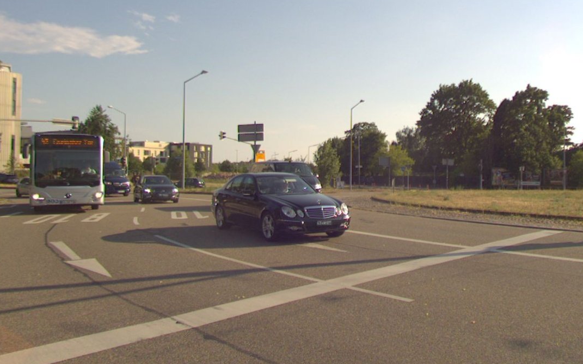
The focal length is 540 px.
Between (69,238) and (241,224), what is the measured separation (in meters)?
3.82

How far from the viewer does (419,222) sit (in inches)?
599

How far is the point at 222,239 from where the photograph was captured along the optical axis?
1200 cm

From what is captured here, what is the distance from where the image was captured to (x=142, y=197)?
28.6 m

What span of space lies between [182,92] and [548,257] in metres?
43.4

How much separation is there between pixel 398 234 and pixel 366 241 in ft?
4.76

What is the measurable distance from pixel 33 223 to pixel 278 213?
29.7 feet

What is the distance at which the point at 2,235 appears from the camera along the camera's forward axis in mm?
13342

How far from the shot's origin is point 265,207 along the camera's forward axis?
1165 cm

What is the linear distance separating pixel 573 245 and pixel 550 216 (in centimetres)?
549

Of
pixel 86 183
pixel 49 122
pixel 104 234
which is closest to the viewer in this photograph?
pixel 104 234

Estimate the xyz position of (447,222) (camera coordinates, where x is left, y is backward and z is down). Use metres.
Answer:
(-4.50, -15.39, 1.13)

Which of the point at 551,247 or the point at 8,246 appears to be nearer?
the point at 551,247

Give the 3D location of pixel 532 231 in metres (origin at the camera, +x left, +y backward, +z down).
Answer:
(-5.81, -12.71, 1.16)

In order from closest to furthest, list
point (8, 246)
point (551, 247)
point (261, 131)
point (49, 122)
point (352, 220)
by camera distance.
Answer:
1. point (551, 247)
2. point (8, 246)
3. point (352, 220)
4. point (261, 131)
5. point (49, 122)

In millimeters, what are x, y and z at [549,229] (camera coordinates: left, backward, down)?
(-6468, -13157, 1155)

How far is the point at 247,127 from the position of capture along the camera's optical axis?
38626mm

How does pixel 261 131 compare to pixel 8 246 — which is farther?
pixel 261 131

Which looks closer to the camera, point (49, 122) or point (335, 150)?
point (49, 122)

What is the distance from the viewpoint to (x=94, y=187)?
22.0 meters

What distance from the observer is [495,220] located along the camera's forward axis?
1500 centimetres

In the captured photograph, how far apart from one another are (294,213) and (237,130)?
2778 cm

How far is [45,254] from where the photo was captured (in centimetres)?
1029
